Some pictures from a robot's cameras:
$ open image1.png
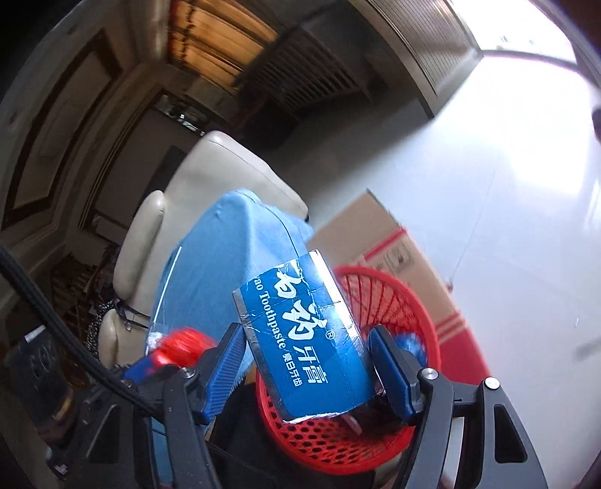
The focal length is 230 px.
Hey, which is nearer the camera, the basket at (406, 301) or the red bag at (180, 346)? The red bag
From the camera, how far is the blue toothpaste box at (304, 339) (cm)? 10.7 centimetres
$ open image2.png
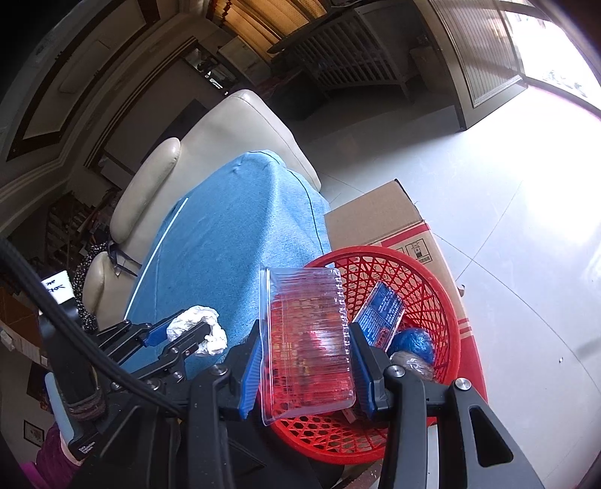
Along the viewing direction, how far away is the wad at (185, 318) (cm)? 19.1 centimetres
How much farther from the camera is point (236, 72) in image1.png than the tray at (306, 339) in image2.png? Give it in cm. 253.5 centimetres
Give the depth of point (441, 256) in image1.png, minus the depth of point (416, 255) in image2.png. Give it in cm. 36.2 centimetres
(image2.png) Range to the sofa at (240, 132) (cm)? 78.3 centimetres
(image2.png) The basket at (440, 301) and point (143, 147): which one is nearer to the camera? The basket at (440, 301)
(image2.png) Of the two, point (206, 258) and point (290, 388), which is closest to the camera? Point (290, 388)
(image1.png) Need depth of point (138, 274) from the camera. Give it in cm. 85.3 centimetres
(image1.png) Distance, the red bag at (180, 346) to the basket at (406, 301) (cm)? 20.7 centimetres
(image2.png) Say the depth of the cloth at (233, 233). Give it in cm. 37.8 centimetres
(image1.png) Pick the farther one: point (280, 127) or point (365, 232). Point (280, 127)
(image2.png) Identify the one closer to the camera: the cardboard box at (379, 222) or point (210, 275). Point (210, 275)
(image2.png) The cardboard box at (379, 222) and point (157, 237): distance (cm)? 90.8 centimetres
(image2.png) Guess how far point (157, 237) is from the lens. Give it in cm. 86.4 centimetres
